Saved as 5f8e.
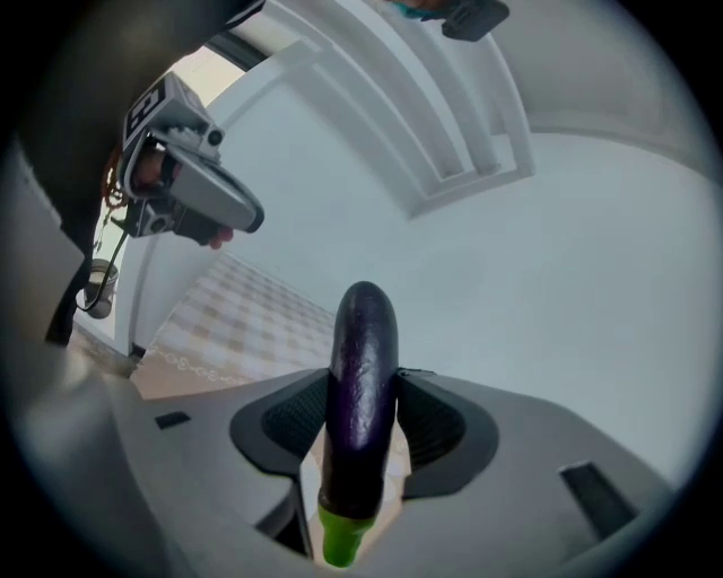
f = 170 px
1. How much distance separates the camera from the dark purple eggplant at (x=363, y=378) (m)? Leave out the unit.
0.097
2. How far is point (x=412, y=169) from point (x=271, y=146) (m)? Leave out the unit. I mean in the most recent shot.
0.745
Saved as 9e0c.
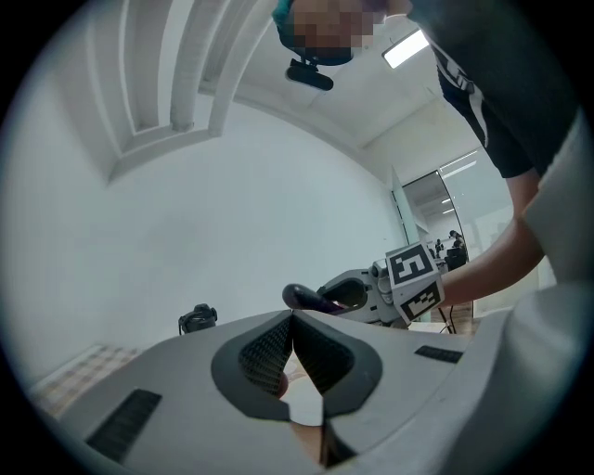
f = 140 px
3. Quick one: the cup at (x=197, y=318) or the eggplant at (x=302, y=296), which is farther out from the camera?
cup
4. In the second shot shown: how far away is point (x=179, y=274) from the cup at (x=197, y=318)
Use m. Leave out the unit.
0.310
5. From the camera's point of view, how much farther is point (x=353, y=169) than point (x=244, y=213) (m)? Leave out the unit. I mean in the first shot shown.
0.606
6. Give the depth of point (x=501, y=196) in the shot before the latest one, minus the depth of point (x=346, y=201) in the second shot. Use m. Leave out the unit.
-0.706
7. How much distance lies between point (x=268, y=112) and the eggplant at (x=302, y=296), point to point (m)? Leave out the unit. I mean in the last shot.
2.002
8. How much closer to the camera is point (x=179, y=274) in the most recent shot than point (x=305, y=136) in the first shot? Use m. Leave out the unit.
0.102
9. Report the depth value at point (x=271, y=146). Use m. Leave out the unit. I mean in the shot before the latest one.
0.527
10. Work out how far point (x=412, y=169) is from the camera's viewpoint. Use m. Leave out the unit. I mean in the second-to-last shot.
0.854
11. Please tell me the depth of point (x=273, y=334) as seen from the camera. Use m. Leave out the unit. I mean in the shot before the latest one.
0.428
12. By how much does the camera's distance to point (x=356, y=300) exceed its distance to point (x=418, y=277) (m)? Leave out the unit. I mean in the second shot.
0.108
